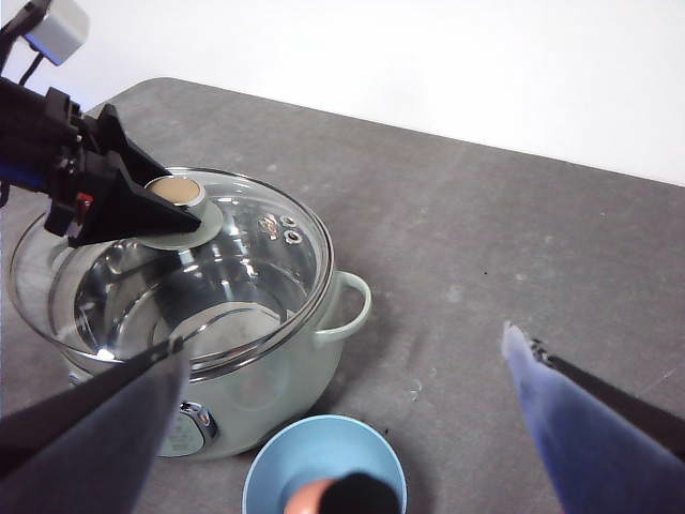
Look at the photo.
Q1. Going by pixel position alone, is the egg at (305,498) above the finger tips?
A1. No.

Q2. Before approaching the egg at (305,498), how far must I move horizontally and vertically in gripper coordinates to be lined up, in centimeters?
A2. Left 3.4 centimeters, down 23.3 centimeters.

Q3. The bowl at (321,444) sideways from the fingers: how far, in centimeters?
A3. Left 2.4 centimeters.

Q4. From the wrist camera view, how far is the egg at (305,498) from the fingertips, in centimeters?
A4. 28.6 centimeters.

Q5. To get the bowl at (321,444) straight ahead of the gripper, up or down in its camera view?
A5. Down.

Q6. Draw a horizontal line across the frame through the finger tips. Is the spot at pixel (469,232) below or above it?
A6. Above.

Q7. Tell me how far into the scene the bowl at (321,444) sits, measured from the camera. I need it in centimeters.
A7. 40.8 centimeters.

